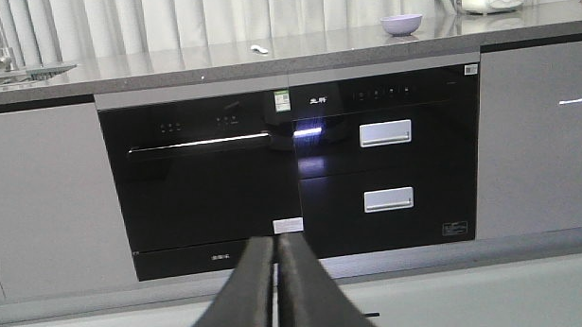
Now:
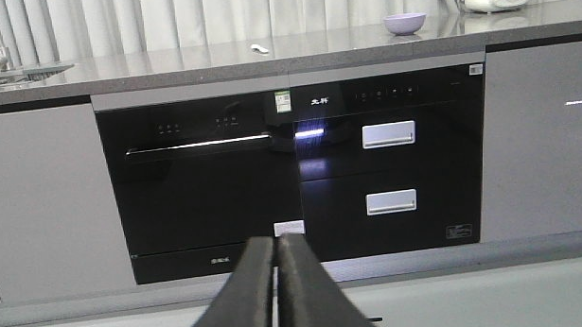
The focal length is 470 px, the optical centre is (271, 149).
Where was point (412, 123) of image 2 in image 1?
[408, 122]
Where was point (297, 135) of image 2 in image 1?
[296, 134]
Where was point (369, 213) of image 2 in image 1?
[367, 210]
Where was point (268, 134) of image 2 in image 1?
[267, 133]
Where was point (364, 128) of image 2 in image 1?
[362, 126]
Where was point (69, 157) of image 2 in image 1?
[72, 155]
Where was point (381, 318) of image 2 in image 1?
[378, 314]
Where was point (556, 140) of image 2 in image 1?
[550, 139]
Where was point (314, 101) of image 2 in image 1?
[313, 100]
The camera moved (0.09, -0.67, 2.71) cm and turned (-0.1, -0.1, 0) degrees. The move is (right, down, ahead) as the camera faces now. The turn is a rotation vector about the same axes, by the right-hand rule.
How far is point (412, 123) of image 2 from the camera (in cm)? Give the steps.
Match in image 1: (408, 122)
Lens distortion: small
Corrected for the turn = (408, 122) rotated by (0.1, 0.1, 0) degrees = (409, 121)
Shift in x = 409 − 412 = -3 px, too small to triangulate
Depth by eye ≈ 146.1 cm
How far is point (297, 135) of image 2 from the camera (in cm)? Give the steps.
Match in image 1: (296, 134)
Lens distortion: small
Corrected for the turn = (296, 134) rotated by (0.1, 0.1, 0) degrees = (297, 133)
Shift in y = 133 − 135 = -2 px, too small to triangulate
Depth by eye ≈ 145.7 cm
